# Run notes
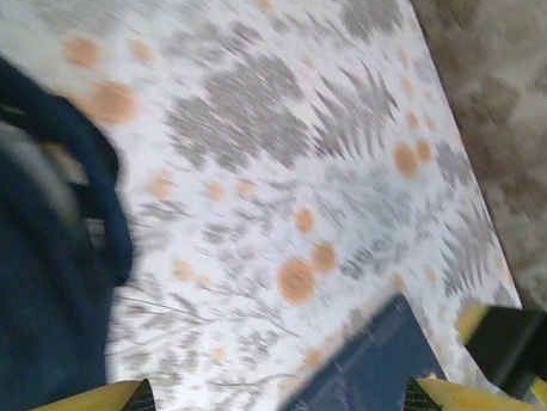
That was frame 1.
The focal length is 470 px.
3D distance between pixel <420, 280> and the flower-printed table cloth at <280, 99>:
24.6 cm
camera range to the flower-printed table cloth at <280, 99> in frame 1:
43.2 cm
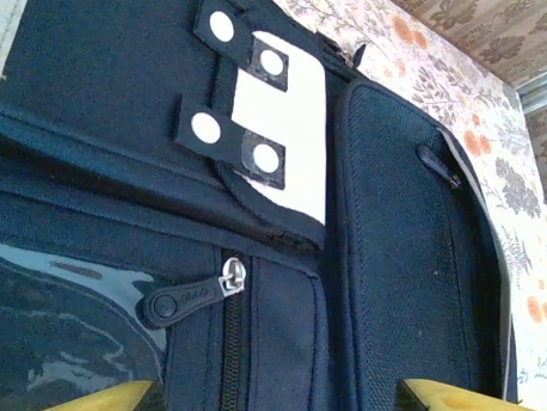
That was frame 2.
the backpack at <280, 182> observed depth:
21.1 cm
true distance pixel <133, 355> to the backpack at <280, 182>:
9.8 cm
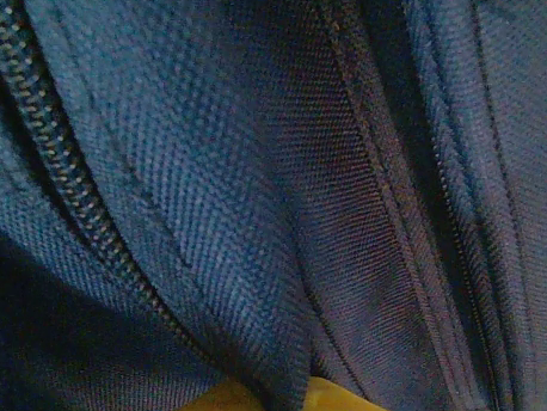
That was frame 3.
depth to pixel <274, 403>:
7.2 cm
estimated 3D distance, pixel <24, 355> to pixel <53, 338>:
0.5 cm
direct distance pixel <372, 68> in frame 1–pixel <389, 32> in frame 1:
7.0 cm
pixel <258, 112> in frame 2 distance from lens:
22.2 cm
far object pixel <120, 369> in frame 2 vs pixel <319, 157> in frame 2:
pixel <319, 157> in frame 2
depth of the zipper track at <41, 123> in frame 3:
6.3 cm
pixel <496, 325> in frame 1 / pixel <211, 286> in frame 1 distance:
20.5 cm
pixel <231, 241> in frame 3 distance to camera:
6.7 cm
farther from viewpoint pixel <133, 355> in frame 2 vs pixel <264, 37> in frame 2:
pixel <264, 37> in frame 2
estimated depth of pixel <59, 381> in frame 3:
8.2 cm
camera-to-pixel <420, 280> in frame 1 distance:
50.3 cm
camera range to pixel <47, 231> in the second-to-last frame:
14.8 cm
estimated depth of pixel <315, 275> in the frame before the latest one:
20.1 cm
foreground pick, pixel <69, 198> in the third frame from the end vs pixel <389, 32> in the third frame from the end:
pixel <69, 198> in the third frame from the end
